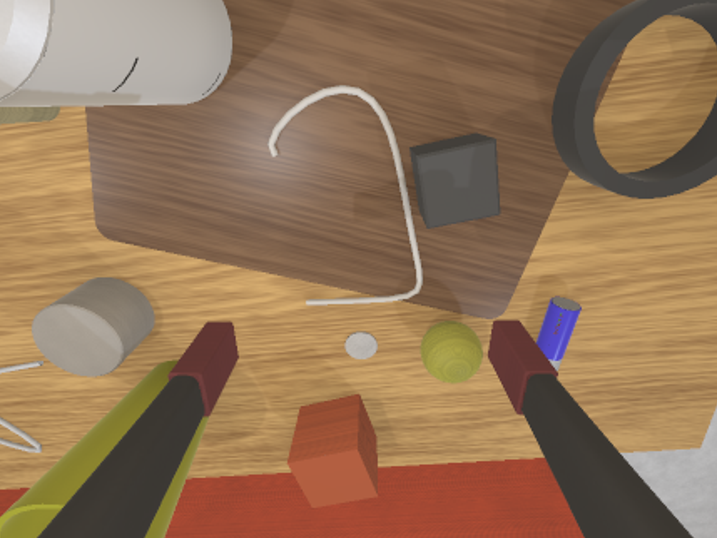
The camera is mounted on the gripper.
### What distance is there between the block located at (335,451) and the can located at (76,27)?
241 mm

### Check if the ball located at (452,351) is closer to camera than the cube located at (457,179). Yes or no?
no

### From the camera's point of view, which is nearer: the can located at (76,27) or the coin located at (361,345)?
the can

